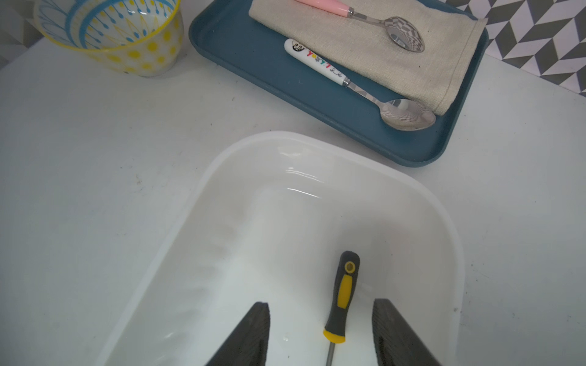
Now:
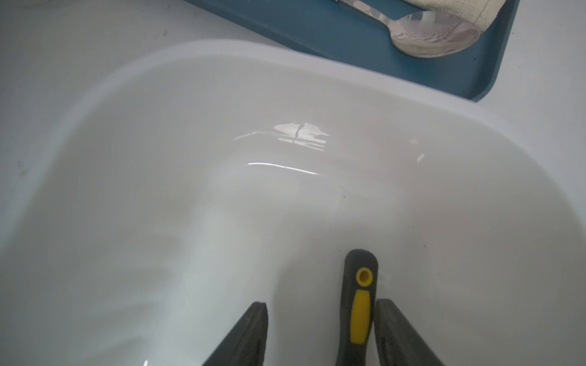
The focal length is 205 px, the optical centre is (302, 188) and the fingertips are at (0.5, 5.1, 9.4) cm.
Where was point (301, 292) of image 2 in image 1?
[310, 273]
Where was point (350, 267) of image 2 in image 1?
[342, 261]
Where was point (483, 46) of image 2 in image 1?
[442, 123]
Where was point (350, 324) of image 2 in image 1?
[338, 295]
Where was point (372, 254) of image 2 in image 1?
[357, 254]
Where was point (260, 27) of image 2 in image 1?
[296, 104]
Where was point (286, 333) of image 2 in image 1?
[298, 298]
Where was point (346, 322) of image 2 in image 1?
[336, 294]
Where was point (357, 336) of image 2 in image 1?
[342, 303]
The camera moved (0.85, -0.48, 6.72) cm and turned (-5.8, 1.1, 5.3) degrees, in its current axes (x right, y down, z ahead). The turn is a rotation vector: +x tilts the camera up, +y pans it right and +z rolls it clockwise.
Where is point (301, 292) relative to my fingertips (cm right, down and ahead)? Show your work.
Match in image 1: (310, 273)
Lens distortion: small
With the camera's turn undone = (310, 273) rotated by (5.8, -1.1, -5.3) degrees = (312, 249)
Shift in y = 249 - 292 = -43 px
Pixels from centre = 249 - 188 = 61 px
Depth = (focal length * move down - pixels from centre * move ahead) / shift = (205 * (-0.48) - 61 * 6.72) / (-43) = (-98.4 - 409.92) / (-43) = -508.32 / (-43) = 11.8 cm
Right of the camera ~ -0.1 cm
Down from the camera ~ 5.6 cm
From the fingertips = (right, down, depth) - fingertips = (-0.1, 5.6, 11.8) - (0.5, 5.1, 9.4) = (-0.6, 0.5, 2.4) cm
Between the fingers? no
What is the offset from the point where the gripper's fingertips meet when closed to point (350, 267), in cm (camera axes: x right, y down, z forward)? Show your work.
Match in image 1: (342, 261)
Lens distortion: small, but non-square pixels can throw off triangulation
Estimated depth ~ 10.7 cm
Right of the camera ~ 2.5 cm
Down from the camera ~ 3.9 cm
From the fingertips = (right, down, depth) - fingertips = (2.5, 3.9, 10.7) - (0.5, 5.1, 9.4) = (2.0, -1.2, 1.3) cm
Between the fingers? no
